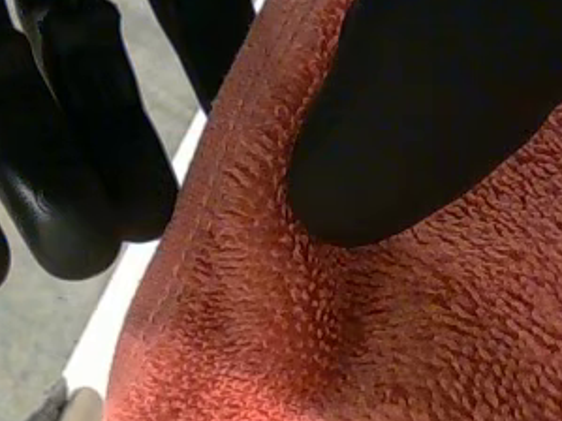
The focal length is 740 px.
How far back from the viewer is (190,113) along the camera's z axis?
0.679m

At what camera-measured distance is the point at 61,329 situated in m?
0.627

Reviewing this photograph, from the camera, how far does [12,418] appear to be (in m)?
0.609

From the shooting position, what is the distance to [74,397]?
1.226 feet

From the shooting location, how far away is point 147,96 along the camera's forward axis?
0.661m

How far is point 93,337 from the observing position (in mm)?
605

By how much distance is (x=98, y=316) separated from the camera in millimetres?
625

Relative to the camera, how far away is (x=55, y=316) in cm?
62.5
